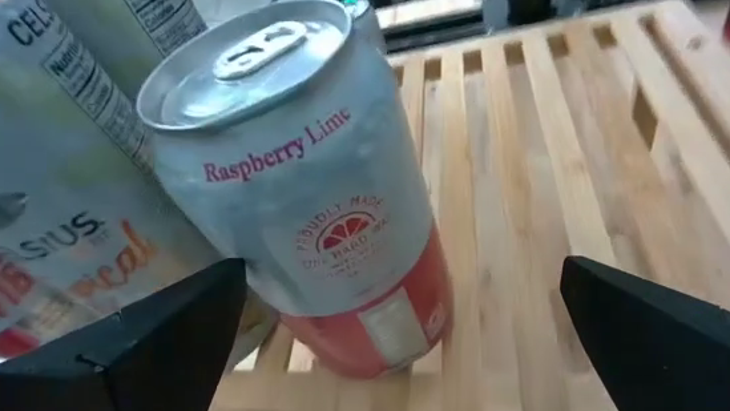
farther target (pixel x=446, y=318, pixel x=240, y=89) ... pixel x=446, y=318
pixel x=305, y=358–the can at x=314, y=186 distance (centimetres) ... 11
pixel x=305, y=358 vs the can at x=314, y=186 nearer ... can at x=314, y=186
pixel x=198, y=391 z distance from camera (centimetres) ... 8
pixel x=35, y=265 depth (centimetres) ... 12
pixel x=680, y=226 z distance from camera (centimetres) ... 17
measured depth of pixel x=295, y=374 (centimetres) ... 18
